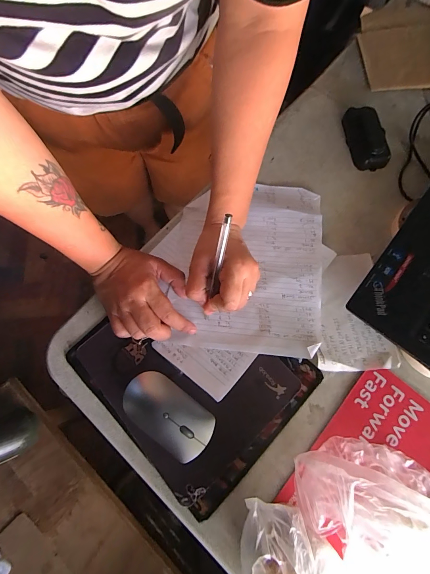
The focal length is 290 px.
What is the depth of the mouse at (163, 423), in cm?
31.4
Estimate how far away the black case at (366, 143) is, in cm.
44.5
